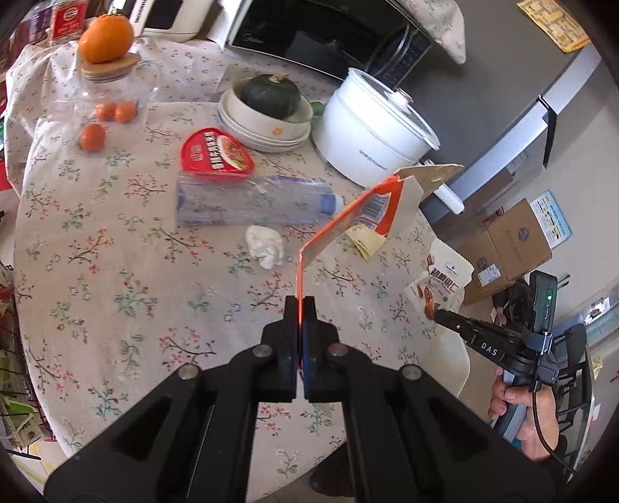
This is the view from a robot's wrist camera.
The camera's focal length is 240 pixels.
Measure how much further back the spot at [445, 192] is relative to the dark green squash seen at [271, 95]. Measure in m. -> Approximately 0.180 meters
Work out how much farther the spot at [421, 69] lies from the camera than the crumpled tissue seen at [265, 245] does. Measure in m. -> Approximately 0.313 meters
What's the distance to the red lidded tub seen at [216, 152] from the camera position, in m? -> Approximately 0.300 meters
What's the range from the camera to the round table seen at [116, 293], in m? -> Approximately 0.179 meters
